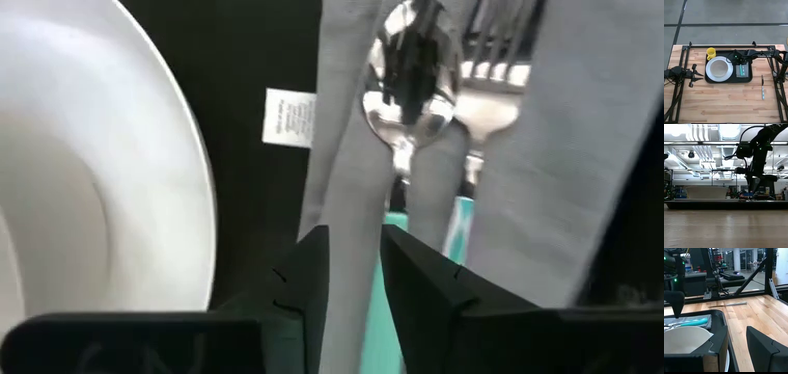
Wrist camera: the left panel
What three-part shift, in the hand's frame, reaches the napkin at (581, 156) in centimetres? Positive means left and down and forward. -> [-9.5, -1.9, 4.0]
